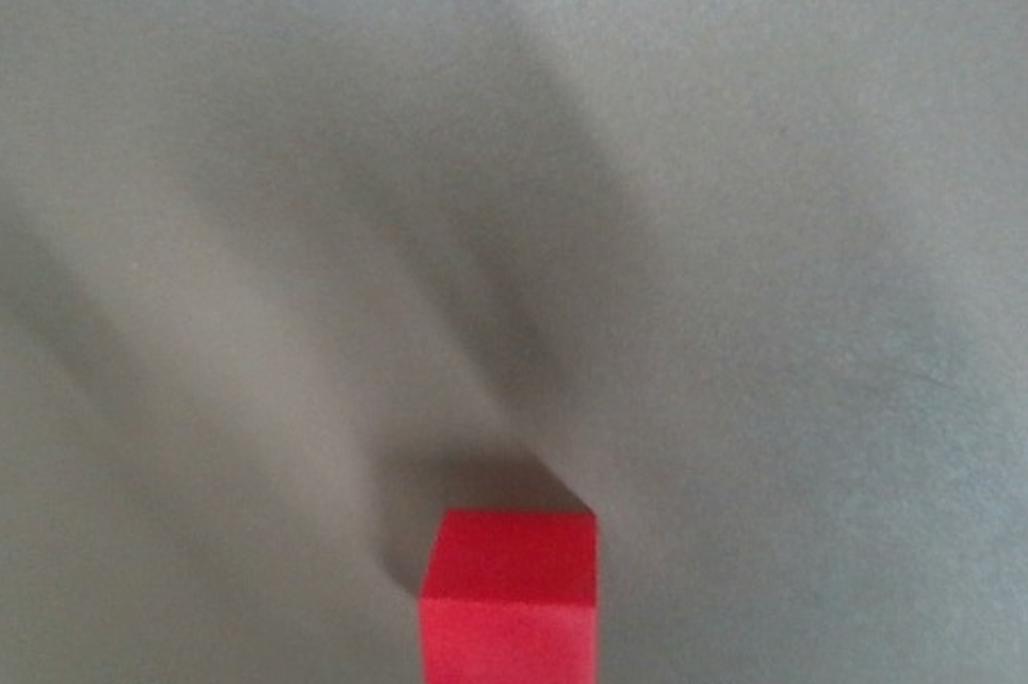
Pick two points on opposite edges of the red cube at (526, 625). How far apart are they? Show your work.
True size ~ 3.2 cm
Opposite edges: (420, 625), (596, 625)
Size in the image = 596 - 420 = 176 px
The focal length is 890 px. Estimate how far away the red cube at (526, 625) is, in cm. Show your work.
Depth = focal length * true size / size in the image = 890 * 3.2 / 176 = 16.2 cm
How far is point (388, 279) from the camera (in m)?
0.170
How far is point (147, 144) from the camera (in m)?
0.166
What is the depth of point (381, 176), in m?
0.162
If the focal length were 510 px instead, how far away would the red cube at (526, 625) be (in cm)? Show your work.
Depth = focal length * true size / size in the image = 510 * 3.2 / 176 = 9.3 cm
